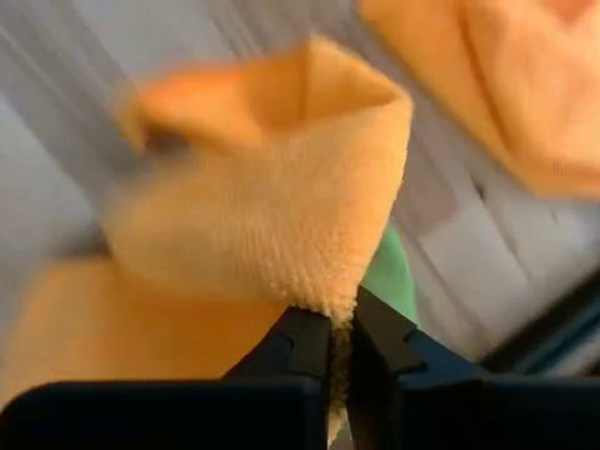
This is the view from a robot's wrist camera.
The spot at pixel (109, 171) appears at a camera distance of 206 millimeters.
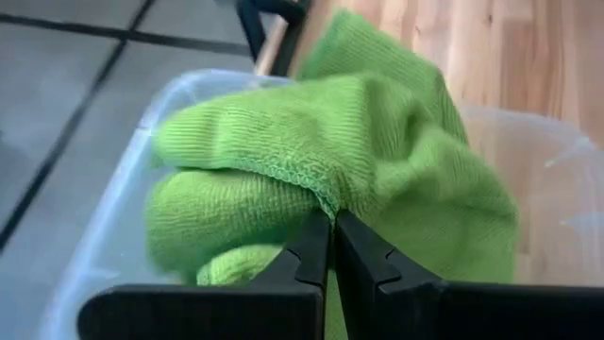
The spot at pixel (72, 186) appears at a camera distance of 1428 millimeters.
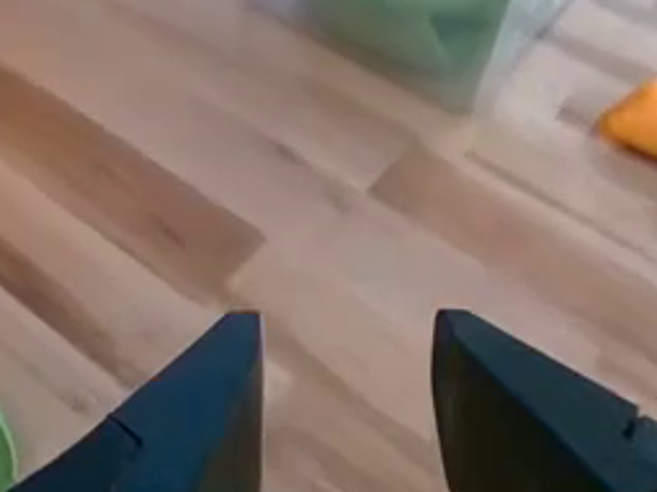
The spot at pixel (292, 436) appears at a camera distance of 310 millimeters.
